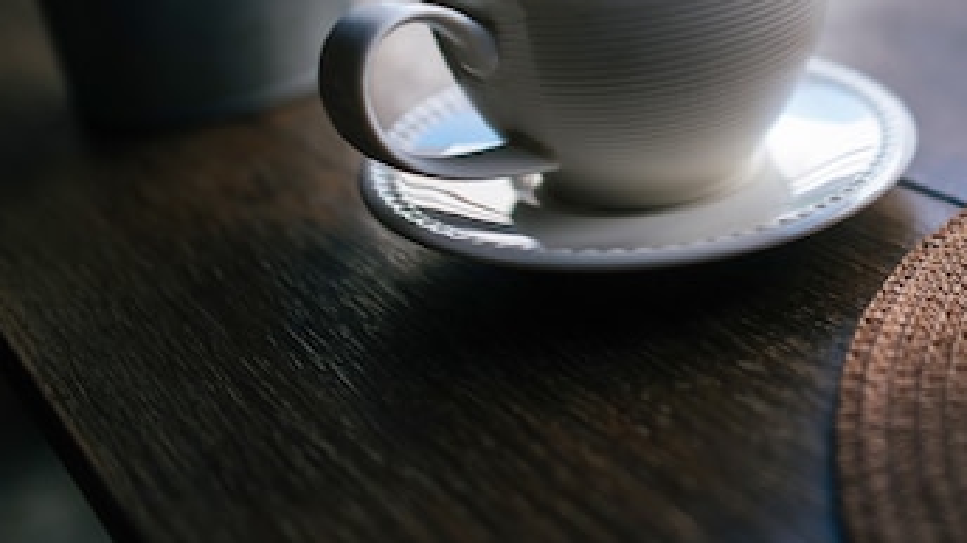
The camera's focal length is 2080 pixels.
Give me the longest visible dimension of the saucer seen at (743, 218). About 0.139 m.
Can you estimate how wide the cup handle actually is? About 0.041 m.
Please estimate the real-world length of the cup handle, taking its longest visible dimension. About 0.059 m.
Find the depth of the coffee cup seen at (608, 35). About 0.492 m.
